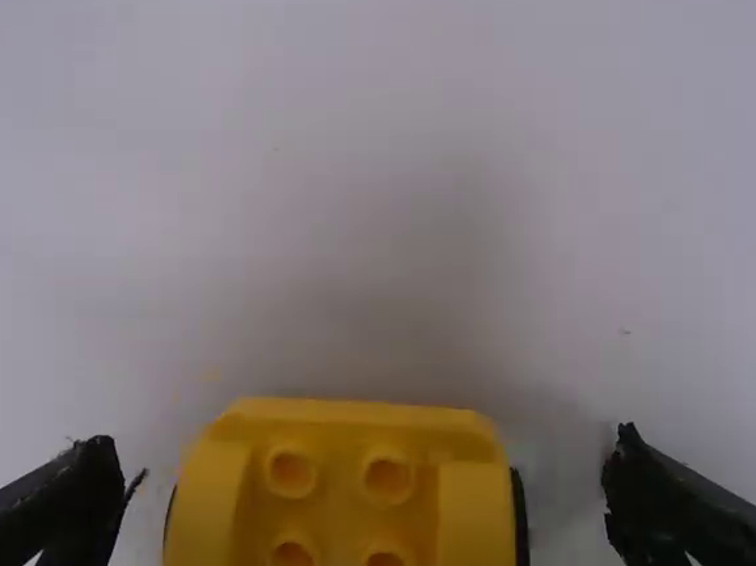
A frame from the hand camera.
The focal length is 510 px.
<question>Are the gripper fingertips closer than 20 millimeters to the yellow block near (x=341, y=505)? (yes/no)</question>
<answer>yes</answer>
